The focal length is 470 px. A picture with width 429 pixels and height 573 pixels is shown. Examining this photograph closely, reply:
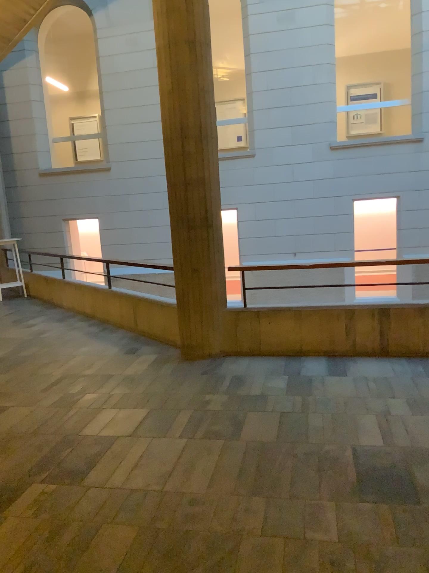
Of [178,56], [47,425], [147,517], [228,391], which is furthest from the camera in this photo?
[178,56]

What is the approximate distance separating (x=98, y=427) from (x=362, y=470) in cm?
184

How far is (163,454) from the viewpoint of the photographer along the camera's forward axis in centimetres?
302

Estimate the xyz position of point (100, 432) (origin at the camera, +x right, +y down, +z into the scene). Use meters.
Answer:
(-0.80, 1.08, 3.38)

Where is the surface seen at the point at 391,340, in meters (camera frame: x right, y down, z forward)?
(1.73, 0.58, 4.62)

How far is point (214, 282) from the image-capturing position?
193 inches

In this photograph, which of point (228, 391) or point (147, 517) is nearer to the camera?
point (147, 517)

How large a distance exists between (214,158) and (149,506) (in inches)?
133

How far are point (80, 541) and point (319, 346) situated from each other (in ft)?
10.1

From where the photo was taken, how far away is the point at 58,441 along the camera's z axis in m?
3.27

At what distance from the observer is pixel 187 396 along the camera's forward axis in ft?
13.0

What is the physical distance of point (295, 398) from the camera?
3.75 meters

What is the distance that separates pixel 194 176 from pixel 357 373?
240cm

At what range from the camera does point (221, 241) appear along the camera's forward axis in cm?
496

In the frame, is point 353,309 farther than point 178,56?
Yes

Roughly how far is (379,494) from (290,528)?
54cm

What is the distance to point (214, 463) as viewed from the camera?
113 inches

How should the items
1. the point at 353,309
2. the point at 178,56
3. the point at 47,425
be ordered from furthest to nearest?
the point at 353,309 > the point at 178,56 > the point at 47,425

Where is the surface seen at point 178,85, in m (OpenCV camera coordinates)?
(-0.33, -1.85, 4.49)

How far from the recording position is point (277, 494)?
252cm

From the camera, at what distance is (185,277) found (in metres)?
4.80

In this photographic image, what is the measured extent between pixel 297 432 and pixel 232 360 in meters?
1.70
